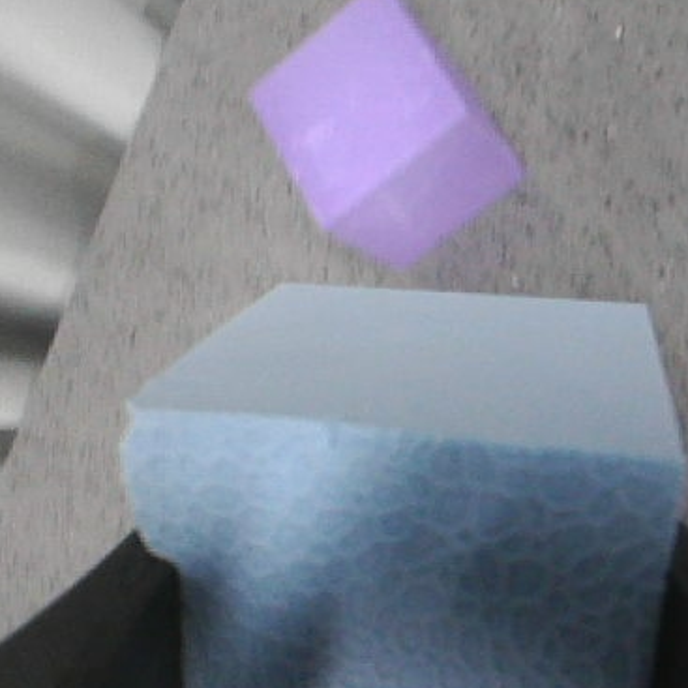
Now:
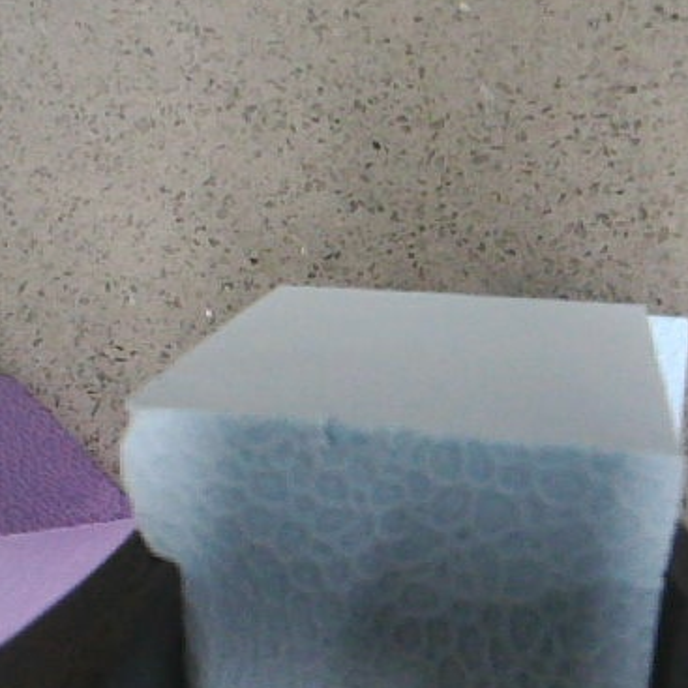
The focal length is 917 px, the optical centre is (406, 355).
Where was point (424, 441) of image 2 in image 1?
moved
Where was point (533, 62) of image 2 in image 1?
out of view
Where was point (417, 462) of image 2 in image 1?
moved
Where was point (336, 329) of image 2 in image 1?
moved
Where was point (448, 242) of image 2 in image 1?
out of view
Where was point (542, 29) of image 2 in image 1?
out of view
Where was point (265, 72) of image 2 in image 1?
out of view
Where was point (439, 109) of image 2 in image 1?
out of view
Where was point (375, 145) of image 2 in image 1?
out of view
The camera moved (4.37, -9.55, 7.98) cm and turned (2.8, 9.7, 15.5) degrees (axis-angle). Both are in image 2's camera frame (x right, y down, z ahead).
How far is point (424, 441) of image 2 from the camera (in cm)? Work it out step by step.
In image 1: it moved, so can't triangulate
Depth by eye ≈ 8.9 cm
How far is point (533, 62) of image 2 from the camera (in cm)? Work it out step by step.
In image 1: out of view, so can't triangulate
Depth by eye ≈ 23.6 cm
